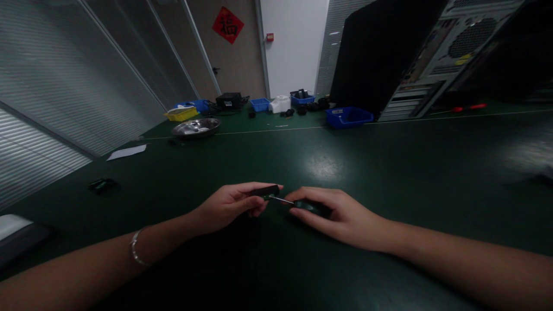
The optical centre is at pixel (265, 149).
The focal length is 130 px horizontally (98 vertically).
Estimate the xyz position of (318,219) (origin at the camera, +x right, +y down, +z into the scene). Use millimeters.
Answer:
(66, 115, 166)

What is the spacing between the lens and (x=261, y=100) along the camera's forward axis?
841mm

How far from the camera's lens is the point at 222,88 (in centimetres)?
277.0

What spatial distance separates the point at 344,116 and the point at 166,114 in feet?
2.905

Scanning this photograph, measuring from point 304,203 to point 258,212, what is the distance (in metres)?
0.071

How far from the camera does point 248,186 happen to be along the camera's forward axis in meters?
0.211

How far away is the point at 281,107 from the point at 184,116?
548mm

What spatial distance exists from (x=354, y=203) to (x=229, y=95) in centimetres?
92.1

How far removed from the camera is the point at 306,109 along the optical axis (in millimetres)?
674

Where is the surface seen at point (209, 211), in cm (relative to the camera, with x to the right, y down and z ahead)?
(-7.9, 11.5, 18.8)

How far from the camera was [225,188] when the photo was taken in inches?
8.06

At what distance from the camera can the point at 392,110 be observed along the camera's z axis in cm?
47.7

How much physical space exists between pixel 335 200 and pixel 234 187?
0.142 meters

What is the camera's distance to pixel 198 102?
0.916m

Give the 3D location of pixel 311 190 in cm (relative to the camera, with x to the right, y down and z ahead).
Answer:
(6.4, 7.4, 18.7)

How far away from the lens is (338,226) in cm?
15.4

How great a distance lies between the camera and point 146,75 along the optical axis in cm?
178.2
